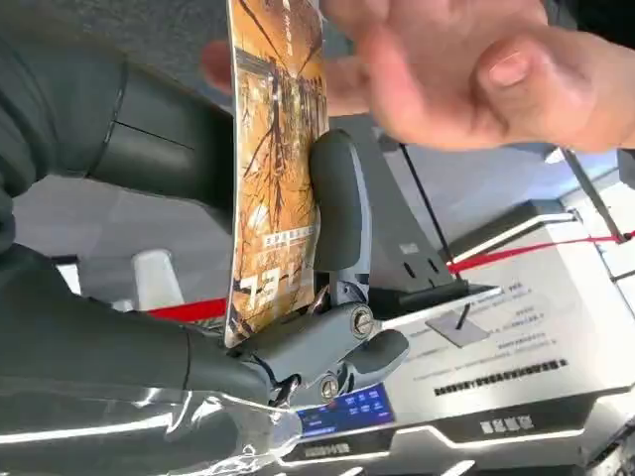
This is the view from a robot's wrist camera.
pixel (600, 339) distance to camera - 4.986 m
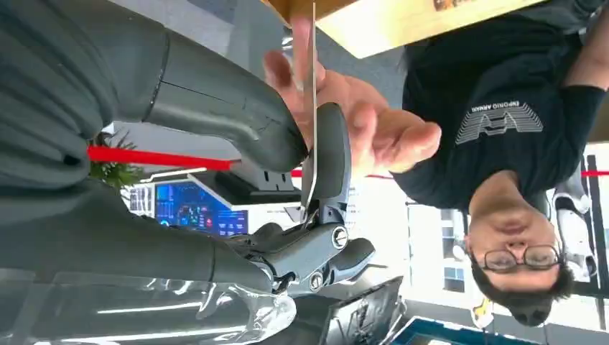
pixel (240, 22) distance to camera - 1.361 m
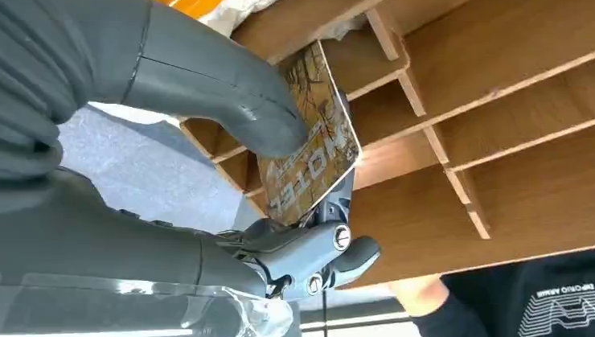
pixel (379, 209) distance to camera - 0.239 m
